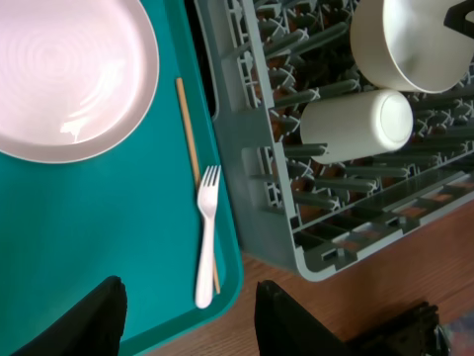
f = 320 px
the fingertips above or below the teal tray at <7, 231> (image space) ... below
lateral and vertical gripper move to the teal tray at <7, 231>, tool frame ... left by 16.4 centimetres; down by 9.6 centimetres
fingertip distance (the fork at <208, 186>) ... 24.5 centimetres
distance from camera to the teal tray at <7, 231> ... 28.4 centimetres
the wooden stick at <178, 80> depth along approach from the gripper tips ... 27.1 centimetres
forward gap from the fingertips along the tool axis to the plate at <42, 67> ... 22.6 centimetres
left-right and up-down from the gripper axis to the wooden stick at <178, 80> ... left by 1.3 centimetres; up by 1.7 centimetres
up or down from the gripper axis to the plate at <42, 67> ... up
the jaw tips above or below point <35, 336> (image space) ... above
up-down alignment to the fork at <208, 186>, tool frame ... down by 8.4 centimetres
